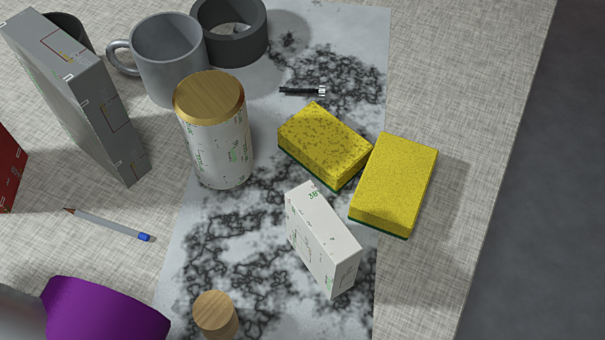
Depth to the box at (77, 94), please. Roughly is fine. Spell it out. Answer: Forty-one centimetres
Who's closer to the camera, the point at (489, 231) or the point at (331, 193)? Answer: The point at (331, 193)
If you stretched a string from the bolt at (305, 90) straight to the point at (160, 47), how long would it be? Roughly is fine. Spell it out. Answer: Nineteen centimetres
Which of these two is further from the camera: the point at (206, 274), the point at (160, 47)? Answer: The point at (160, 47)
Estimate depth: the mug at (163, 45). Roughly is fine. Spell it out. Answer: Sixty-one centimetres
